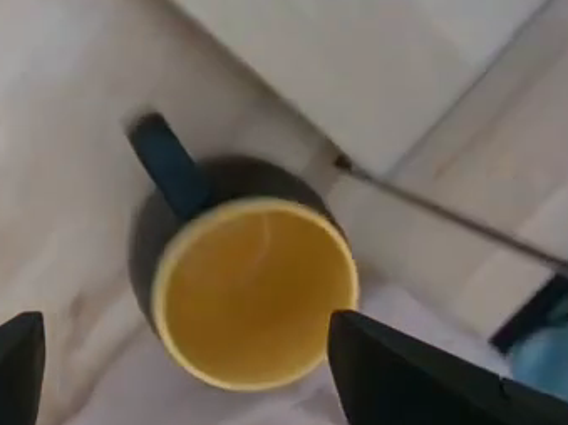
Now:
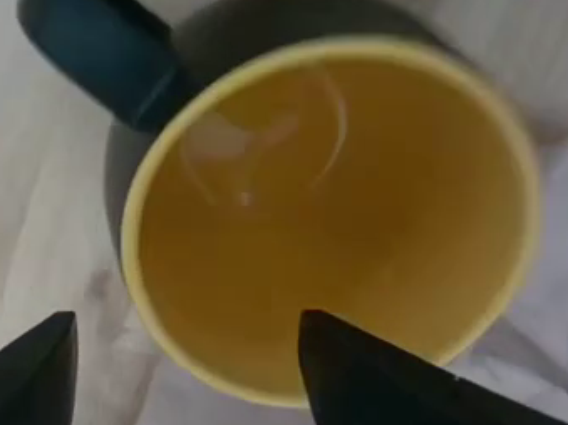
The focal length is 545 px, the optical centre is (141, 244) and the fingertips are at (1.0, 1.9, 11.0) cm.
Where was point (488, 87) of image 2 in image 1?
[347, 248]
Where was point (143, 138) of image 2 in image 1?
[176, 220]
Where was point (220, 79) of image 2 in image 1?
[225, 203]
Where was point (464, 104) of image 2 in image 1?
[336, 254]
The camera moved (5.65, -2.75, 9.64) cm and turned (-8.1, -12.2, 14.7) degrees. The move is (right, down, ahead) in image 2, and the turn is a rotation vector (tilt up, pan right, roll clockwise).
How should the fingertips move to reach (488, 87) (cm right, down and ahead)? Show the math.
Match in image 1: (347, 248)
Lens distortion: small, but the parallax is too slight for a reliable depth
Depth by eye ≈ 9.9 cm
Right of the camera = (x − centre x) × depth ÷ focal length = (488 − 141) × 9.9 ÷ 545 = 6.3 cm
Down from the camera = (y − centre y) × depth ÷ focal length = (87 − 244) × 9.9 ÷ 545 = -2.9 cm
Offset = (right, down, depth) − fingertips = (6.3, -2.9, 9.9) − (1.0, 1.9, 11.0) = (5.3, -4.8, -1.1) cm
Between the fingers? no
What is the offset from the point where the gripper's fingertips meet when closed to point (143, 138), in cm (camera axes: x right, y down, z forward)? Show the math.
Match in image 1: (176, 220)
Lens distortion: small
Without the rotation = (176, 220) rotated by (8.1, 12.2, -14.7) degrees = (279, 116)
Parallax in x = 279 − 143 = 136 px
Pixels from centre = 279 − 141 = 138 px
Depth = (focal length × move right − pixels from centre × move ahead) ÷ parallax = (545 × 5.65 − 138 × 9.64) ÷ 136 = (3079.25 − 1330.32) ÷ 136 = 1748.93 ÷ 136 = 12.9 cm
Right of the camera = (x − centre x) × depth ÷ focal length = (143 − 141) × 12.9 ÷ 545 = 0.0 cm
Down from the camera = (y − centre y) × depth ÷ focal length = (138 − 244) × 12.9 ÷ 545 = -2.5 cm
Offset = (right, down, depth) − fingertips = (0.0, -2.5, 12.9) − (1.0, 1.9, 11.0) = (-1.0, -4.4, 1.9) cm
Between the fingers? no
